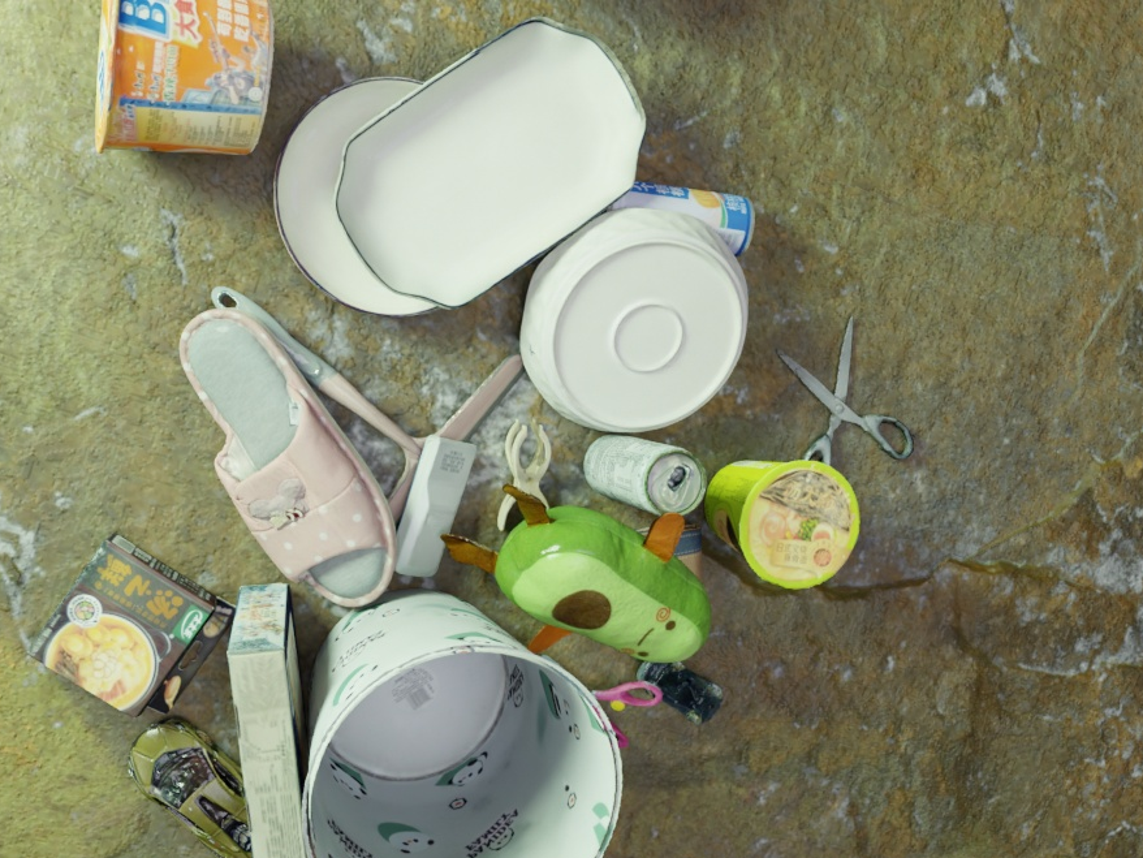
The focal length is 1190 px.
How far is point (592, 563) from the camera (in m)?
0.962
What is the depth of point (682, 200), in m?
1.014
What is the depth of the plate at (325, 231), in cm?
98.4
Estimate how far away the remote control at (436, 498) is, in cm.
103.3
